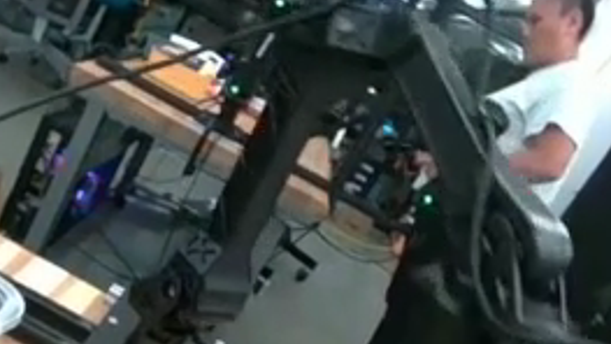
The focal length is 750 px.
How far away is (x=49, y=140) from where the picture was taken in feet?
8.789

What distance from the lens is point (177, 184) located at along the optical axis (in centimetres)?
324.4

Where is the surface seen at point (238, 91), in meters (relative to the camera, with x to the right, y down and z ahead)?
(-0.196, -0.223, 2.156)

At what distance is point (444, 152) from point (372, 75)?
0.373 feet

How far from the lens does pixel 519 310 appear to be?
50.5 cm

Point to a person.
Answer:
(542, 70)

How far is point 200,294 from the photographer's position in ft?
2.252

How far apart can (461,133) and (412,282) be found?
0.363 ft

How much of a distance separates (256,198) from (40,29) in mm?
4153

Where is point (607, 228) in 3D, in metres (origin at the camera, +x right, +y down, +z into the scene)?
(1.865, 0.372, 4.972)

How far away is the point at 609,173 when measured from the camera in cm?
501.3

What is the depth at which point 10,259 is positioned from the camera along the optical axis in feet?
2.771

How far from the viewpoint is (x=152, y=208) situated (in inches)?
122.65

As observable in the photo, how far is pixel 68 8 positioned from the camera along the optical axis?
14.568 feet

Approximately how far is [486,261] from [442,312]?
45 mm
